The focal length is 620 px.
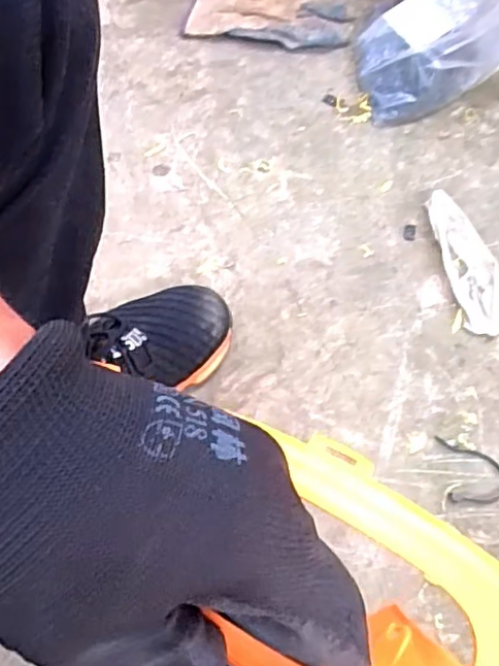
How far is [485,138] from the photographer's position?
726 mm

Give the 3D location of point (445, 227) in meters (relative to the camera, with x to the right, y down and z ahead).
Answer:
(0.212, -0.115, 0.675)

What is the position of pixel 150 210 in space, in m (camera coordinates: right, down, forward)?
(-0.111, -0.136, 0.687)

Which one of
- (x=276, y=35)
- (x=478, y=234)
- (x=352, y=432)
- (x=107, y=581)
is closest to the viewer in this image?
(x=107, y=581)

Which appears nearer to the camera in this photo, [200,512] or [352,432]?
[200,512]

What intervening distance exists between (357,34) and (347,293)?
1.120 feet

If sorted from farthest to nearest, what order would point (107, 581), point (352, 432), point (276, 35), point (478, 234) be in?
point (276, 35), point (478, 234), point (352, 432), point (107, 581)

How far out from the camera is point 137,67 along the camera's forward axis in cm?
75.3

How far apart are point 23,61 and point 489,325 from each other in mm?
539

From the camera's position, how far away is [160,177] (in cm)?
70.1

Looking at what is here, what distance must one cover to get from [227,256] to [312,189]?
0.423 ft

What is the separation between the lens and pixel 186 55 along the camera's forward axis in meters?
0.752

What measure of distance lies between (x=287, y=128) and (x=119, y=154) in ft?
0.653

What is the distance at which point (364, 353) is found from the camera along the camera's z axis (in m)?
0.637

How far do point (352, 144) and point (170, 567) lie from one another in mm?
653

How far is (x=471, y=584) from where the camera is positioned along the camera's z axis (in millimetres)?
193

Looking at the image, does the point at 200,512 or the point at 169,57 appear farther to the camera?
the point at 169,57

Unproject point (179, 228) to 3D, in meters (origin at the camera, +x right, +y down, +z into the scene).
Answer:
(-0.077, -0.115, 0.680)

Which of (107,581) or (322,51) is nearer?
(107,581)

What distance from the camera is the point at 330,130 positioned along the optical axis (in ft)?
2.392

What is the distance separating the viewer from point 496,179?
71.0cm

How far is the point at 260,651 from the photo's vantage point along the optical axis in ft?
0.650

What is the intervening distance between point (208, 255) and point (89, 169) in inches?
13.21
